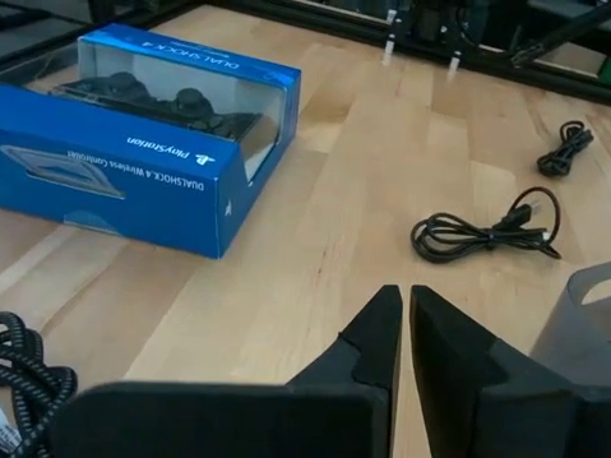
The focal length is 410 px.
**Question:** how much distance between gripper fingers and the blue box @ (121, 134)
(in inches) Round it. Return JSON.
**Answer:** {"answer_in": 9}

